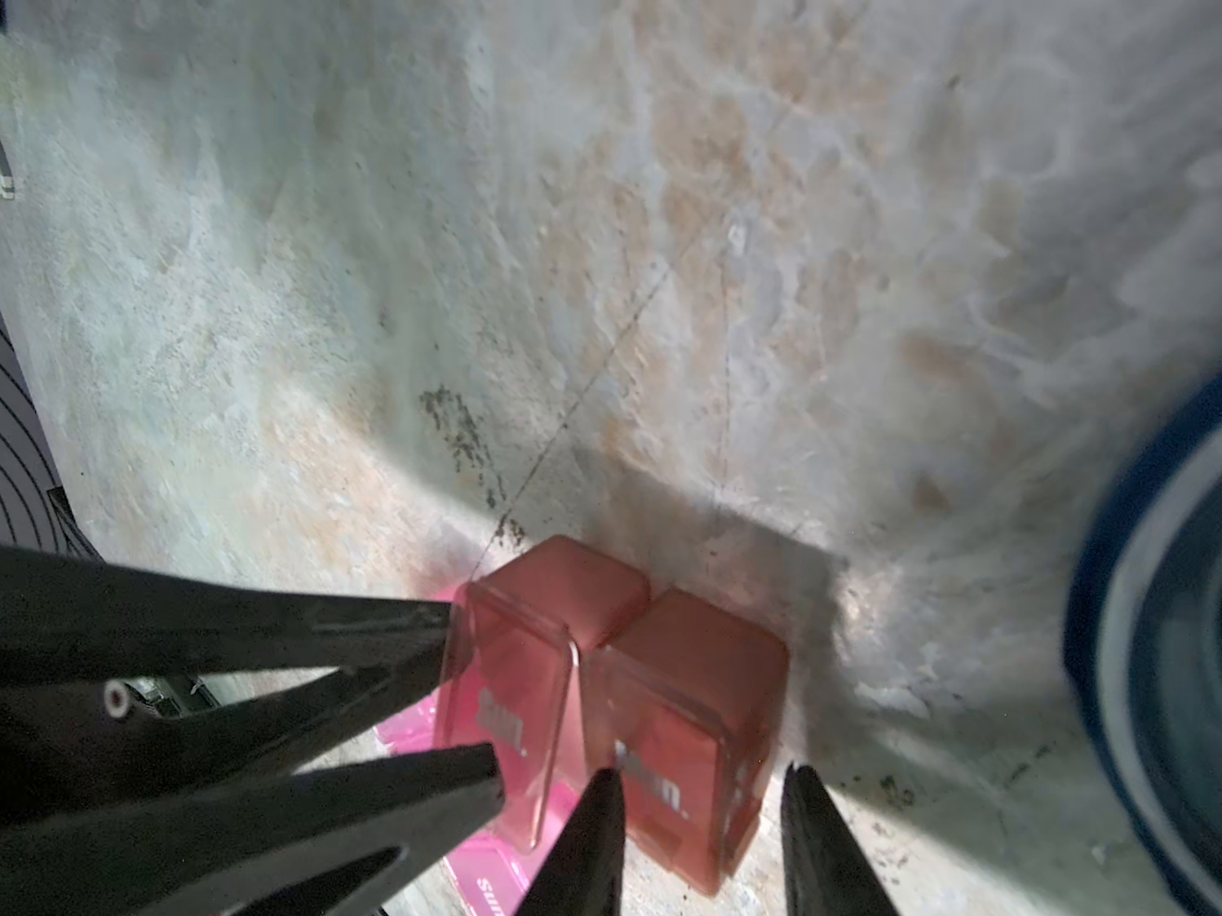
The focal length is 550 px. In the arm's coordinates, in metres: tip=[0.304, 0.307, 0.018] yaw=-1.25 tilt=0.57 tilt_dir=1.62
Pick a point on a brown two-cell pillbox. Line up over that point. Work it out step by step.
Brown two-cell pillbox: pixel (682, 679)
Going straight down, the gripper lands at: (694, 797)
Error right in the image ≈ 0.001 m
Error up in the image ≈ 0.024 m
Image right, in the arm's axes = (cos(yaw), sin(yaw)) = (cos(-1.25), sin(-1.25)) = (0.315, -0.949)
Image up, in the arm's axes = (-sin(yaw), cos(yaw)) = (0.949, 0.315)
Move = error right × image right + error up × image up = 0.001 × (0.315, -0.949) + 0.024 × (0.949, 0.315) = (0.023, 0.007) m
Goal = tip + move = (0.304, 0.307) + (0.023, 0.007) = (0.327, 0.314) m
Length of the move = √(0.023² + 0.007²) = 0.024 m
Lined up already (within 0.02 m)? 0.024 ≥ 0.02, so no
